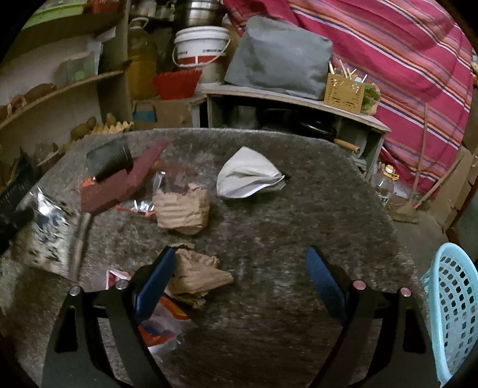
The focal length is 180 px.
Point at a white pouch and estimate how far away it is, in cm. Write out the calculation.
Location: (248, 176)
Opposite edges: (217, 178), (274, 165)
Apparent size = √((274 − 217)² + (178 − 165)²) = 58 px
Physical size ≈ 7.2 cm
Distance from the camera = focal length × physical size ÷ apparent size = 180 × 7.2 ÷ 58 = 22.3 cm
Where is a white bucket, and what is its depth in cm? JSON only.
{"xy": [202, 45], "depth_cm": 66.5}
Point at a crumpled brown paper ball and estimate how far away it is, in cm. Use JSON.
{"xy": [199, 276], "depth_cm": 11.5}
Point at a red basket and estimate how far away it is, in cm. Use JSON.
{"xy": [176, 84], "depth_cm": 63.5}
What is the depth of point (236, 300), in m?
0.130
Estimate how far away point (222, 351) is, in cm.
9.6
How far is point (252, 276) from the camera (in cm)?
14.8
